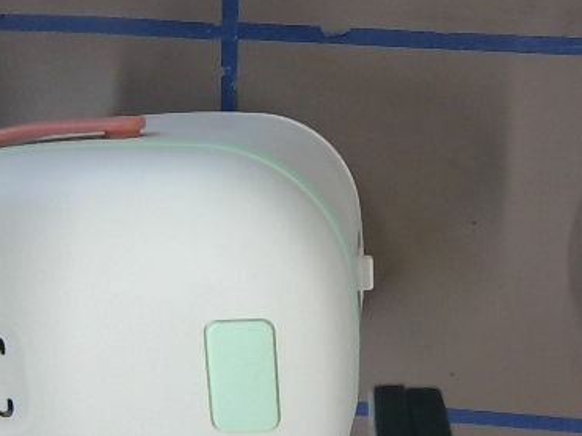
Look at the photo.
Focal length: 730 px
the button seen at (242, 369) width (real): 2.5 centimeters
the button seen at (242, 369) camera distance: 27.2 centimeters
